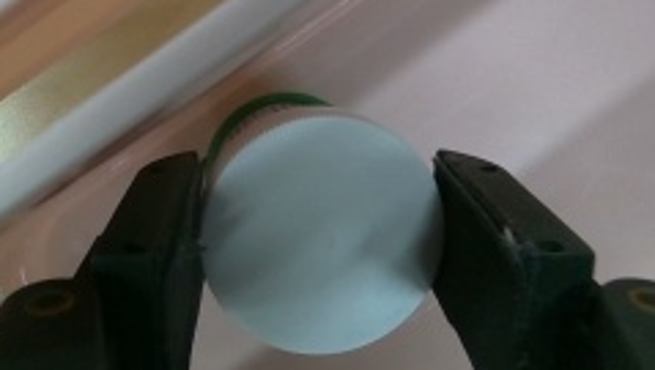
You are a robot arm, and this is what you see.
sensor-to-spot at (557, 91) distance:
6.9 inches.
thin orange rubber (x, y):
Not in frame.
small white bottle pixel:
(319, 242)
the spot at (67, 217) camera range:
6.2 inches.
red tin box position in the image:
Not in frame.
